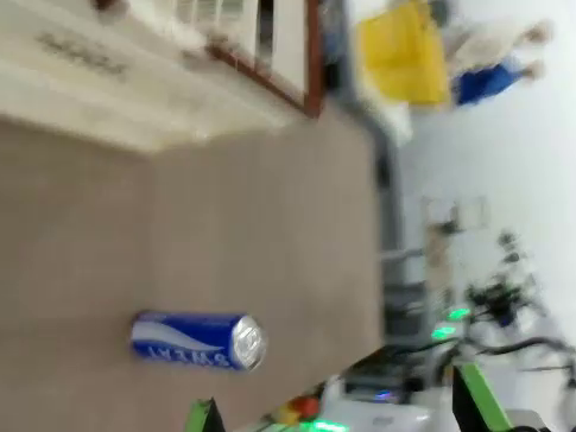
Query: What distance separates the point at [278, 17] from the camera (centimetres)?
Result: 39.6 centimetres
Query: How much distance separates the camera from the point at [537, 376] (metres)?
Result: 3.335 metres
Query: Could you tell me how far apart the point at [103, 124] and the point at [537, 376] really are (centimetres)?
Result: 418.3 centimetres
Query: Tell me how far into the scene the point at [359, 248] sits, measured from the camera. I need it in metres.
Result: 1.020 metres
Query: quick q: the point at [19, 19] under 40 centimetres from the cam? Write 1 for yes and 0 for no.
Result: 1
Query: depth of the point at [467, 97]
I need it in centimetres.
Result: 305.9 centimetres
